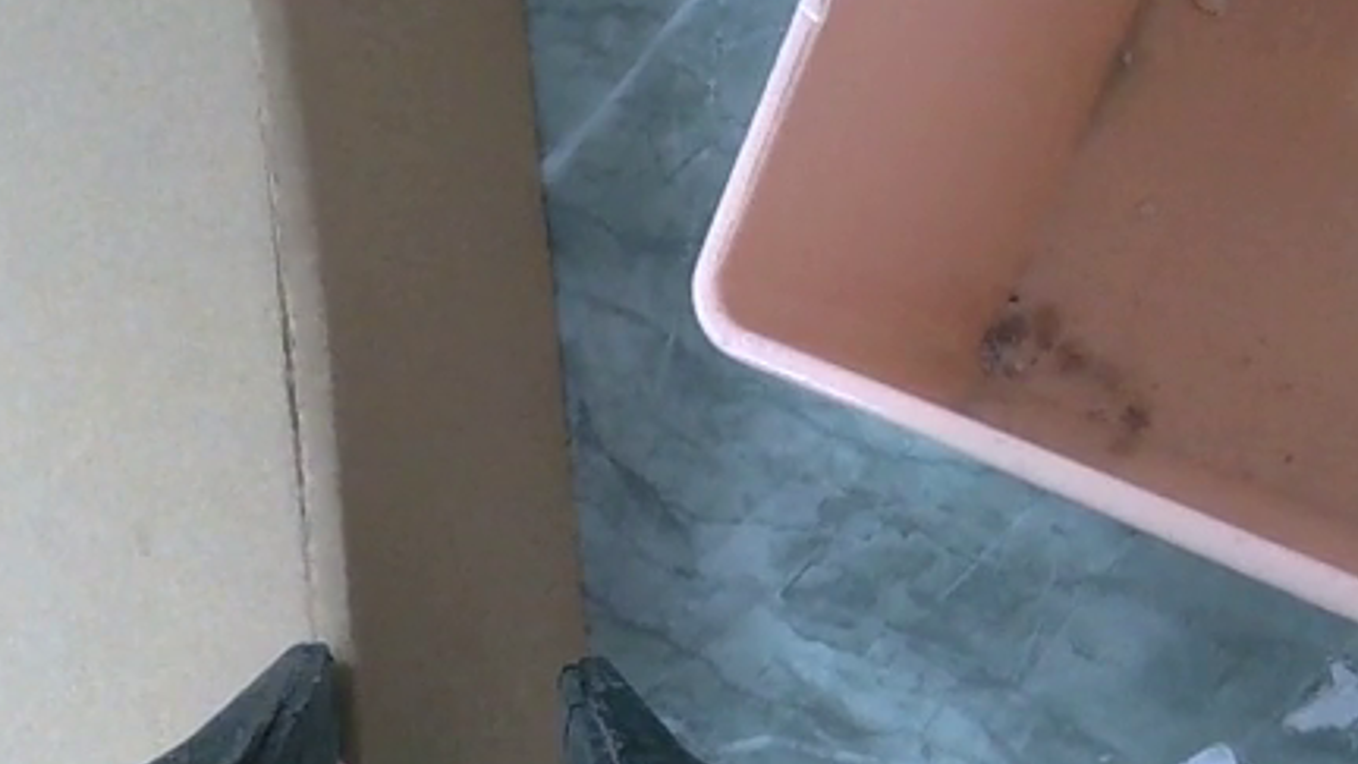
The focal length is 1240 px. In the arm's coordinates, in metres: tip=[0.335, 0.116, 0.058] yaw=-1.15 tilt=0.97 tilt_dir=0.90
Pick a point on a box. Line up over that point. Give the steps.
Box: pixel (1101, 196)
Spot straight below the gripper: (667, 618)
Gap right in the image ≈ 0.060 m
Gap up in the image ≈ 0.059 m
Image right, in the arm's axes = (cos(yaw), sin(yaw)) = (cos(-1.15), sin(-1.15)) = (0.408, -0.913)
Image up, in the arm's axes = (-sin(yaw), cos(yaw)) = (0.913, 0.408)
Move = gap right * image right + gap up * image up = 0.060 * (0.408, -0.913) + 0.059 * (0.913, 0.408) = (0.078, -0.031) m
New position = tip + move = (0.335, 0.116) + (0.078, -0.031) = (0.413, 0.085) m
Length of the move = sqrt(0.078^2 + (-0.031)^2) = 0.084 m
Lined up before the move (within 0.02 m)? 0.084 >= 0.02, so no
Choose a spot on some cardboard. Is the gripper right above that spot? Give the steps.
Cardboard: pixel (20, 312)
Spot straight below the gripper: (667, 618)
Gap right in the image ≈ -0.071 m
Gap up in the image ≈ 0.045 m
Image right, in the arm's axes = (cos(yaw), sin(yaw)) = (cos(-1.15), sin(-1.15)) = (0.408, -0.913)
Image up, in the arm's axes = (-sin(yaw), cos(yaw)) = (0.913, 0.408)
Move = gap right * image right + gap up * image up = -0.071 * (0.408, -0.913) + 0.045 * (0.913, 0.408) = (0.012, 0.083) m
New position = tip + move = (0.335, 0.116) + (0.012, 0.083) = (0.347, 0.199) m
Length of the move = sqrt(0.012^2 + 0.083^2) = 0.084 m
Lined up (within 0.02 m)? 0.084 >= 0.02, so no
